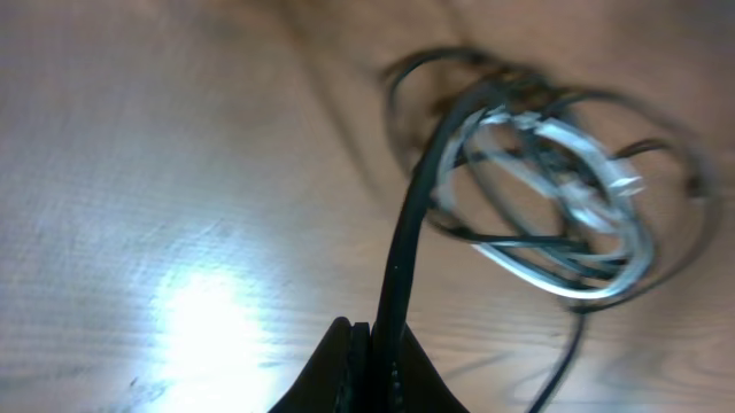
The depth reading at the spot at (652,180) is 0.328 m.
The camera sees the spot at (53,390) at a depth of 0.192 m.
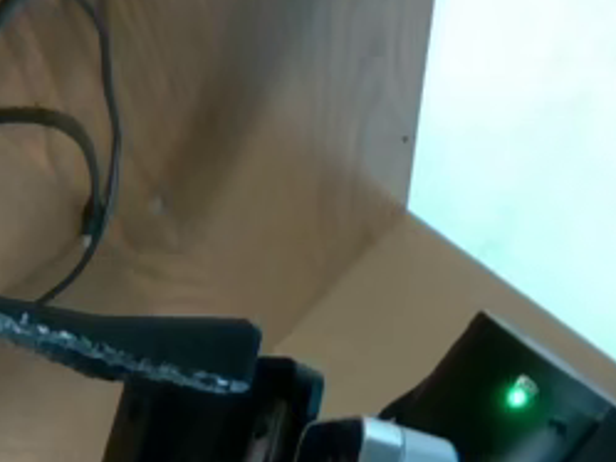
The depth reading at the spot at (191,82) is 0.485 m.
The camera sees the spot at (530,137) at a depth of 0.791 m.
